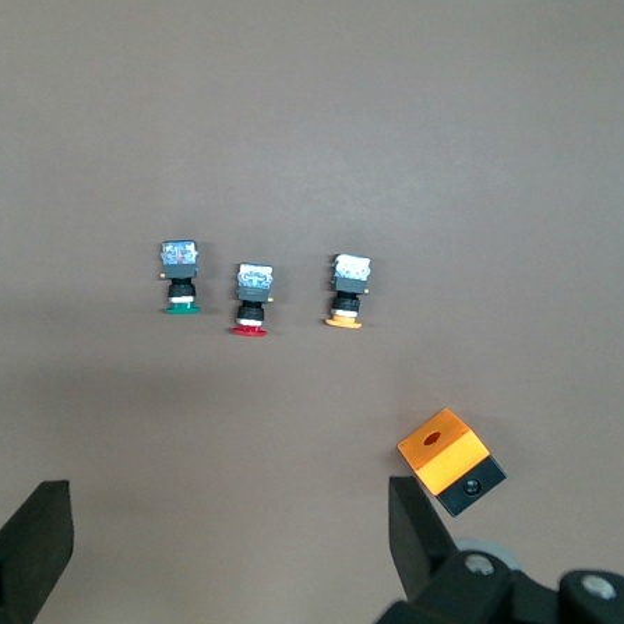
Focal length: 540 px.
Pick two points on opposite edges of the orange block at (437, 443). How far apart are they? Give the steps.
Real span ≈ 7.4 cm
Opposite edges: (422, 424), (463, 476)
Span in pixels = √((463 - 422)² + (476 - 424)²) = 66 px
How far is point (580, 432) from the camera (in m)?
0.618
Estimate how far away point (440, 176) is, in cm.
58.8
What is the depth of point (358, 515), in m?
0.625
